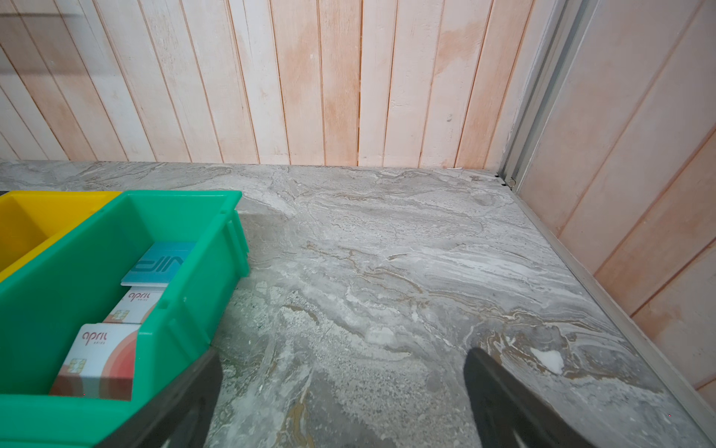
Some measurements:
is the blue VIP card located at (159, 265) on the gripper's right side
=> no
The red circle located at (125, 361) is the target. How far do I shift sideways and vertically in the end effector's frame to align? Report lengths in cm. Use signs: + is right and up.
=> (-15.5, -8.0)
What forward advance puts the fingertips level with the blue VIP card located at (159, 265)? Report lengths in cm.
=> 14.2
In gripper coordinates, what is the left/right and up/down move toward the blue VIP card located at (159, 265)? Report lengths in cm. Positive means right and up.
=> (-17.8, -6.1)
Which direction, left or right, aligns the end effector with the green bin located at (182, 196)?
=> left
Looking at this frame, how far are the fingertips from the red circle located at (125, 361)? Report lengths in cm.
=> 18.4
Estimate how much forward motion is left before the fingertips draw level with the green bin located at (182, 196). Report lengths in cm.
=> 16.4
